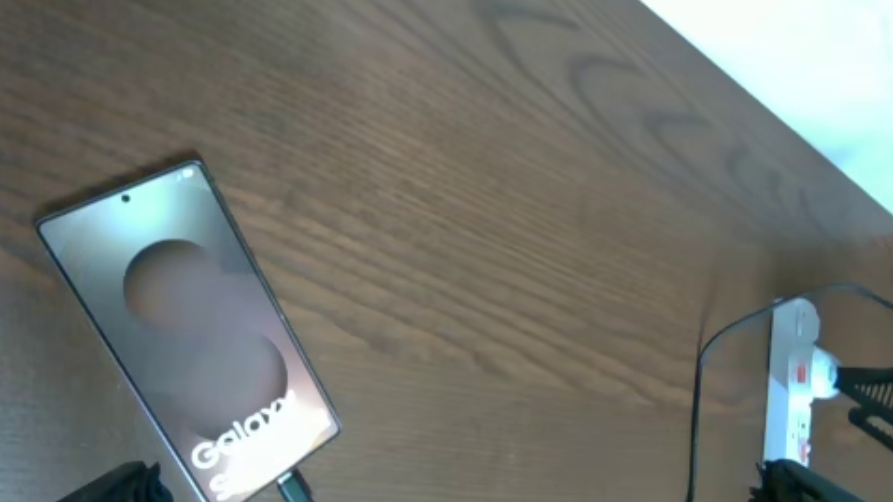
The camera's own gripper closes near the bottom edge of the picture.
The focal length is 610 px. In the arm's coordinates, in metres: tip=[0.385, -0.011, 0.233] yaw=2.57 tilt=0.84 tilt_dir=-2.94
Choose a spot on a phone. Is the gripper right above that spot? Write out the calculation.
Phone: at (191, 353)
Where the gripper would land: (138, 393)
Gap right in the picture ≈ 0.021 m
Gap up in the picture ≈ 0.019 m
Picture right, in the arm's axes = (cos(yaw), sin(yaw)) = (cos(2.57), sin(2.57)) = (-0.841, 0.541)
Picture up, in the arm's axes = (-sin(yaw), cos(yaw)) = (-0.541, -0.841)
Move = gap right · picture right + gap up · picture up = 0.021 · (-0.841, 0.541) + 0.019 · (-0.541, -0.841) = (-0.028, -0.005) m
Goal = tip + move = (0.385, -0.011) + (-0.028, -0.005) = (0.357, -0.016) m
Distance to move = √((-0.028)² + (-0.005)²) = 0.028 m
Lined up (within 0.02 m)? 0.028 ≥ 0.02, so no
